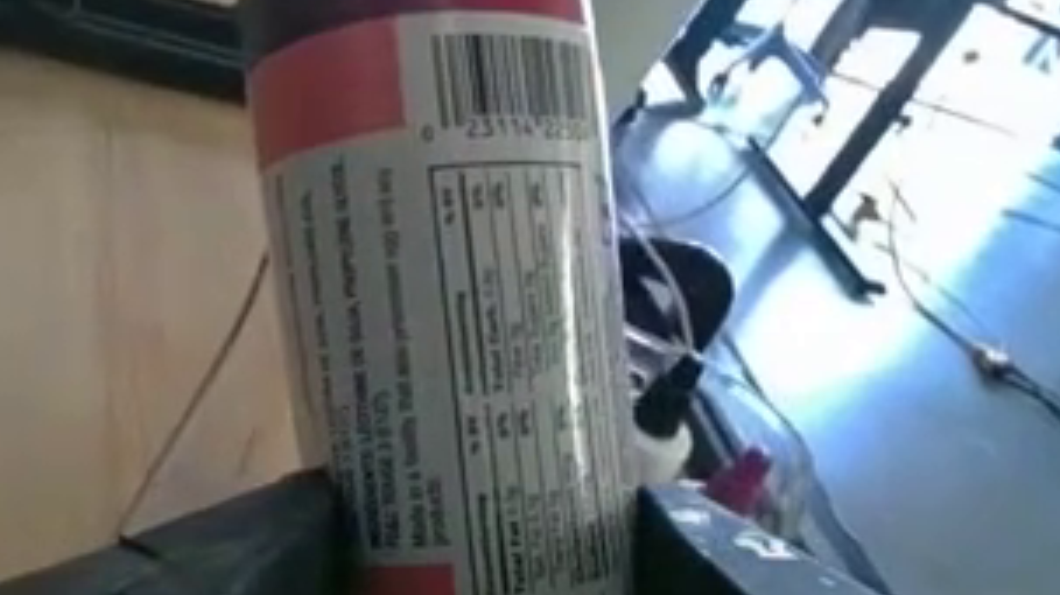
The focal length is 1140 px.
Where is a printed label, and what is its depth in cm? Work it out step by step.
Position in the image: (425, 274)
Edges: (304, 411), (624, 379)
Apparent size = sqrt((624 - 304)**2 + (411 - 379)**2) = 322 px
True size ~ 2.9 cm
Depth = focal length * true size / apparent size = 1140 * 2.9 / 322 = 10.3 cm
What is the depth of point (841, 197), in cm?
336.4
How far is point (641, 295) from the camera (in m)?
0.568
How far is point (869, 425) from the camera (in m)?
2.443
